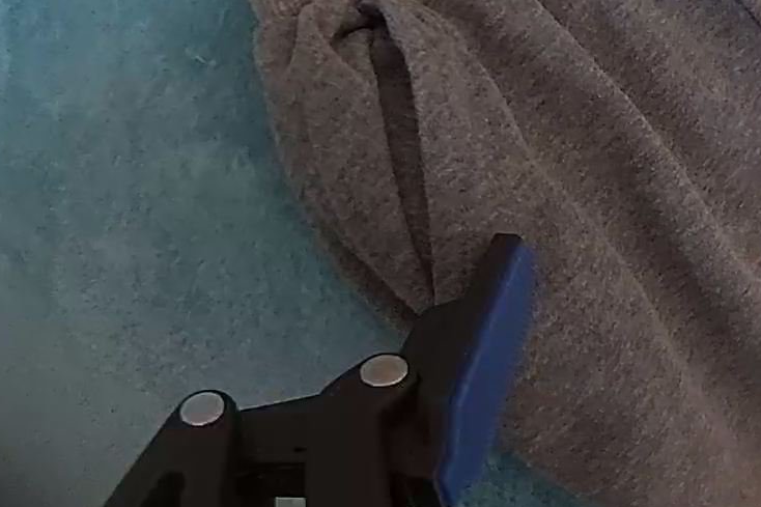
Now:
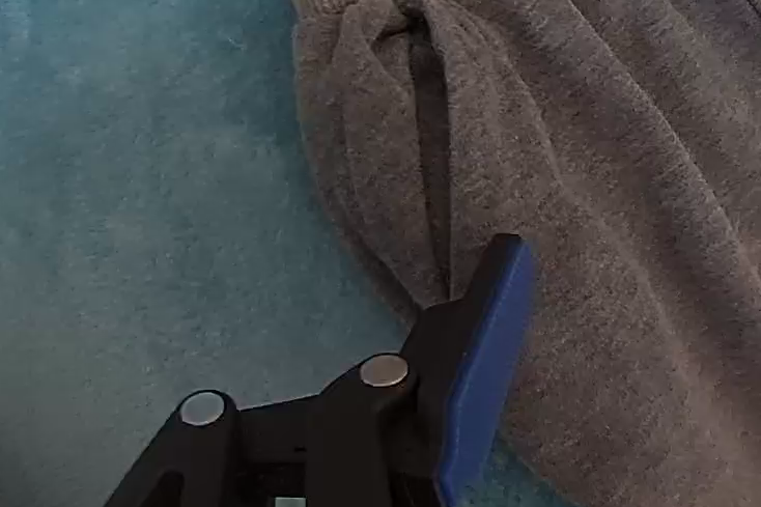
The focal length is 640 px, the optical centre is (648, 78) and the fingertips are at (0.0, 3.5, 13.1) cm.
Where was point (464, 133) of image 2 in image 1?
[431, 118]
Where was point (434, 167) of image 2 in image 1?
[405, 157]
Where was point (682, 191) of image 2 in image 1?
[654, 175]
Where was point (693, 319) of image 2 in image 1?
[678, 305]
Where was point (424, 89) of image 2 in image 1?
[387, 82]
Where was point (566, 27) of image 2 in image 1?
[524, 16]
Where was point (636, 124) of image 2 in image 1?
[602, 110]
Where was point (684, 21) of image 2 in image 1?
[651, 2]
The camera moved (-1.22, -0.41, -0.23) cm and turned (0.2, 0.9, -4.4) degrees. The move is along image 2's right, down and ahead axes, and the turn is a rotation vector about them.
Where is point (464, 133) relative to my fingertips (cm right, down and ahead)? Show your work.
Same point in image 1: (431, 118)
Lens distortion: too large to triangulate
Depth ≈ 13.6 cm
Right of the camera = (x - centre x) * depth / focal length = (464 - 648) * 13.6 / 640 = -3.9 cm
Down from the camera = (y - centre y) * depth / focal length = (133 - 78) * 13.6 / 640 = 1.2 cm
Offset = (right, down, depth) - fingertips = (-3.9, 1.2, 13.6) - (0.0, 3.5, 13.1) = (-3.9, -2.3, 0.5) cm
Between the fingers? no
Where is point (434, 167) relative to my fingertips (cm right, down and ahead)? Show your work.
Same point in image 1: (405, 157)
Lens distortion: too large to triangulate
Depth ≈ 13.6 cm
Right of the camera ≈ -4.7 cm
Down from the camera ≈ 2.0 cm
Offset = (right, down, depth) - fingertips = (-4.7, 2.0, 13.6) - (0.0, 3.5, 13.1) = (-4.7, -1.5, 0.5) cm
Between the fingers? maybe
